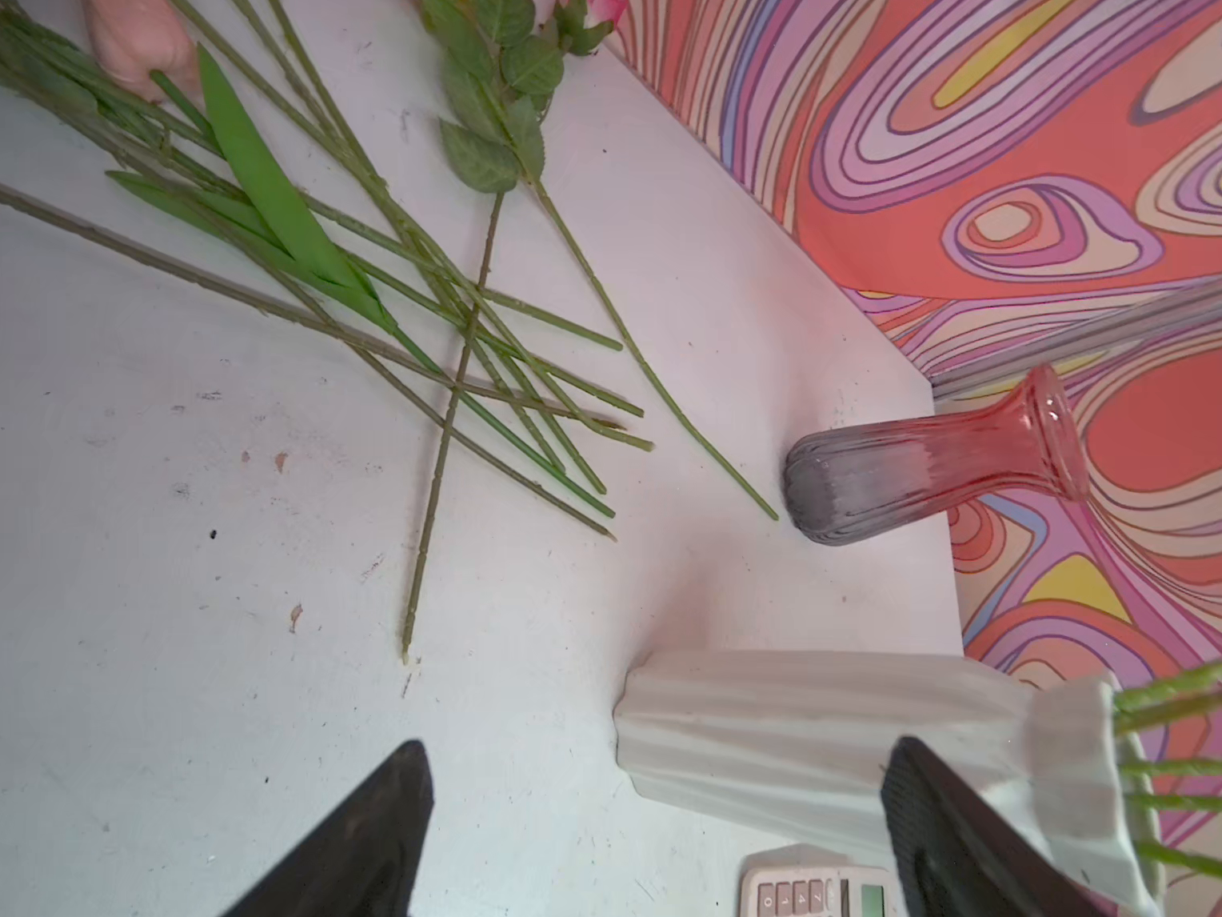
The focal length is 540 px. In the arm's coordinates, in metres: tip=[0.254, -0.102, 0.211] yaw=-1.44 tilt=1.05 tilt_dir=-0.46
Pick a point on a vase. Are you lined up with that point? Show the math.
Vase: pixel (875, 477)
Going straight down, the gripper lands at: (326, 716)
Error right in the image ≈ 0.357 m
Error up in the image ≈ 0.159 m
Image right, in the arm's axes = (cos(yaw), sin(yaw)) = (cos(-1.44), sin(-1.44)) = (0.130, -0.991)
Image up, in the arm's axes = (-sin(yaw), cos(yaw)) = (0.991, 0.130)
Move = error right × image right + error up × image up = 0.357 × (0.130, -0.991) + 0.159 × (0.991, 0.130) = (0.204, -0.333) m
Target = tip + move = (0.254, -0.102) + (0.204, -0.333) = (0.458, -0.435) m
Length of the move = √(0.204² + (-0.333)²) = 0.391 m
Lined up (within 0.02 m)? 0.391 ≥ 0.02, so no
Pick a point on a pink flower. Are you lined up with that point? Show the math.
Pink flower: pixel (139, 37)
Going straight down, the gripper lands at: (326, 716)
Error right in the image ≈ -0.116 m
Error up in the image ≈ 0.233 m
Image right, in the arm's axes = (cos(yaw), sin(yaw)) = (cos(-1.44), sin(-1.44)) = (0.130, -0.991)
Image up, in the arm's axes = (-sin(yaw), cos(yaw)) = (0.991, 0.130)
Move = error right × image right + error up × image up = -0.116 × (0.130, -0.991) + 0.233 × (0.991, 0.130) = (0.216, 0.145) m
Target = tip + move = (0.254, -0.102) + (0.216, 0.145) = (0.470, 0.043) m
Length of the move = √(0.216² + 0.145²) = 0.260 m
Lined up (within 0.02 m)? 0.260 ≥ 0.02, so no
